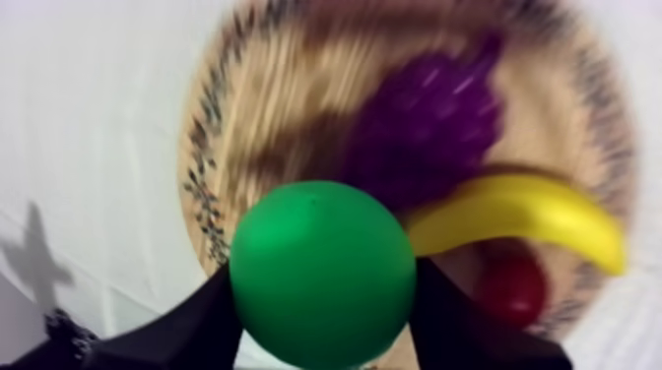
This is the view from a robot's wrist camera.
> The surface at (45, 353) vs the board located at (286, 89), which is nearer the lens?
the board located at (286, 89)
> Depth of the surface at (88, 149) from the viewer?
around 302 mm
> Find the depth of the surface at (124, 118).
around 280 mm
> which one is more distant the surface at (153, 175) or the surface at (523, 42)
the surface at (153, 175)
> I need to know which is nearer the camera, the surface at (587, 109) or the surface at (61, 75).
the surface at (587, 109)
